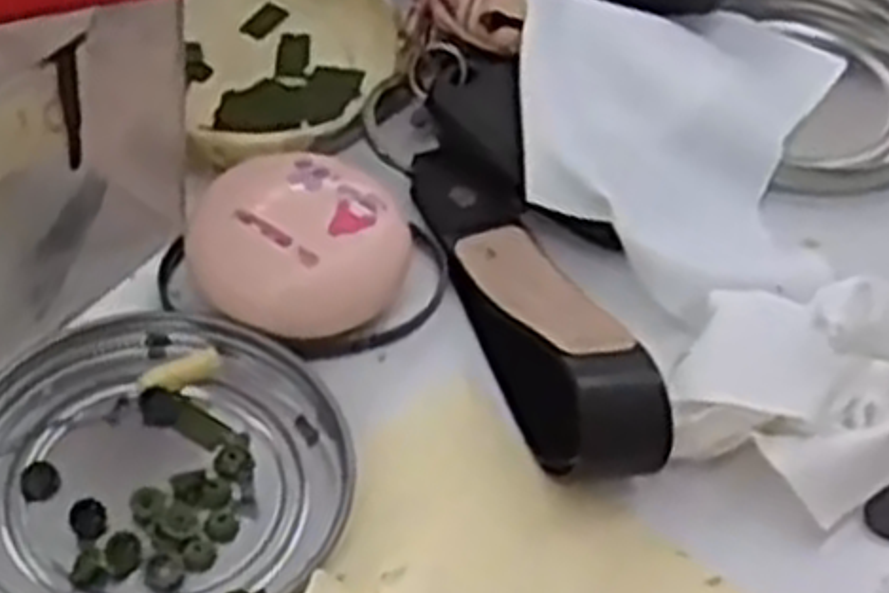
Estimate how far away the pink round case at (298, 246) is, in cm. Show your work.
Edges: (183, 242), (412, 242)
True span: about 5.1 cm
Span in pixels = 412 - 183 = 229 px
Focal length: about 1440 px
Depth = focal length * true span / span in pixels = 1440 * 5.1 / 229 = 32.1 cm
